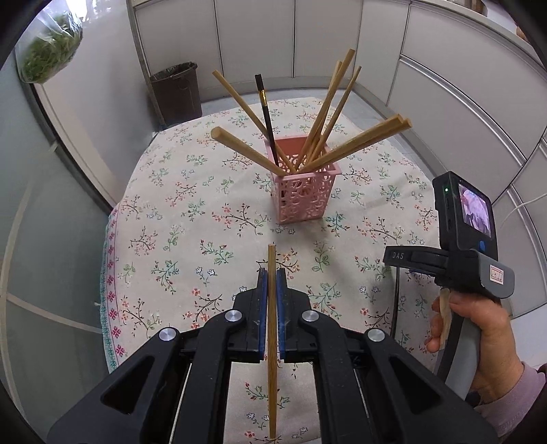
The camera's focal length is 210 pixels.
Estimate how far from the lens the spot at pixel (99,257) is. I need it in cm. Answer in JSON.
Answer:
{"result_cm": 31.3}
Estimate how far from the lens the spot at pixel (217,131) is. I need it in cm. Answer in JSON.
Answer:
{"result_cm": 10.9}
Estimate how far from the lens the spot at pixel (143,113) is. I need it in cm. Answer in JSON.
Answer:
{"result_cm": 74.6}
